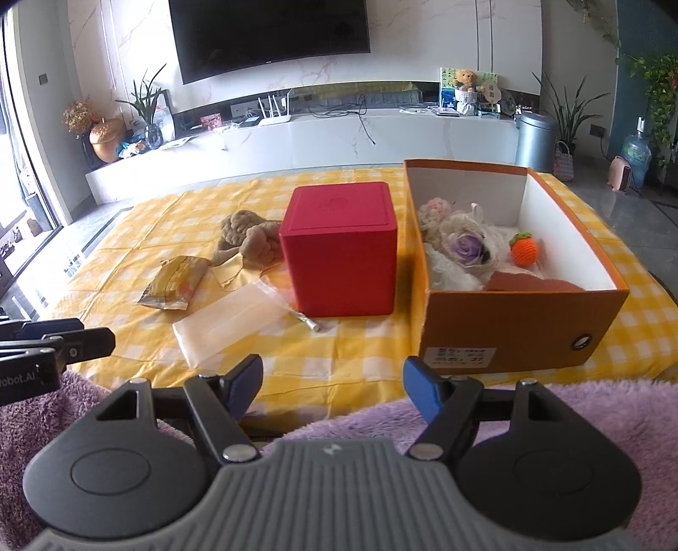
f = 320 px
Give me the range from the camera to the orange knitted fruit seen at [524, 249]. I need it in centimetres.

38.5 centimetres

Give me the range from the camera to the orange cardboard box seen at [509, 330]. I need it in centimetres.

25.1 centimetres

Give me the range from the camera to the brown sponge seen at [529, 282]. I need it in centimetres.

32.1 centimetres

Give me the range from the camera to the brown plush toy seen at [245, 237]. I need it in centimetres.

47.1 centimetres

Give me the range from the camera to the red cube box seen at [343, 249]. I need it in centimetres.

31.7 centimetres

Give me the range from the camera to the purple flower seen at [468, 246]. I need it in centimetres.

35.4 centimetres

